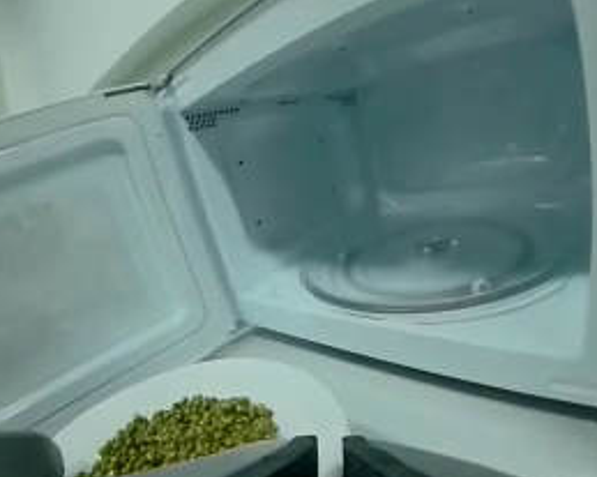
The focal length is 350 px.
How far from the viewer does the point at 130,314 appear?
280mm

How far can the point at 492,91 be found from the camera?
33.6 cm

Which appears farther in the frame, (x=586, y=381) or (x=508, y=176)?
(x=508, y=176)

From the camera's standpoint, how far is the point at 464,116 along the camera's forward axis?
370 millimetres

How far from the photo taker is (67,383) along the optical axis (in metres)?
0.240

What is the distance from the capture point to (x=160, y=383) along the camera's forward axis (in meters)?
0.162

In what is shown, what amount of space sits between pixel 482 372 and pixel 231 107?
0.979 feet

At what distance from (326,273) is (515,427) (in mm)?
199

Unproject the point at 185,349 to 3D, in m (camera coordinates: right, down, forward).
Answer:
(-0.103, 0.098, 0.300)

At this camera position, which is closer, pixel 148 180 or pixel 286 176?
pixel 148 180

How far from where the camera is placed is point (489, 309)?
188mm

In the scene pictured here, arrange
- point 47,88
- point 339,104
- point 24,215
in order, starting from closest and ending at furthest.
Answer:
point 24,215 < point 339,104 < point 47,88

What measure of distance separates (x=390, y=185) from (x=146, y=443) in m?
0.424

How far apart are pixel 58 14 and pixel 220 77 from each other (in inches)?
83.33

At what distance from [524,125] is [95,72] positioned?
182.1cm

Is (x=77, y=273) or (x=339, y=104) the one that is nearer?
(x=77, y=273)

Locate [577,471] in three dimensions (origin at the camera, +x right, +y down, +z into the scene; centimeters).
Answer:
(13.1, 11.0, 11.5)

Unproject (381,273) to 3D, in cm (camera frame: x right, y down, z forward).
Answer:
(7.0, 2.9, 28.9)

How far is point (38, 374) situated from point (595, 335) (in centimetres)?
36.3

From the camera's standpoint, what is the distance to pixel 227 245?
1.054 ft

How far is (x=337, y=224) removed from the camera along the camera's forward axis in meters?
0.442

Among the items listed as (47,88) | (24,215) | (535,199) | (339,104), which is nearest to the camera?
(24,215)

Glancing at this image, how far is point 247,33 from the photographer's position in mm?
201
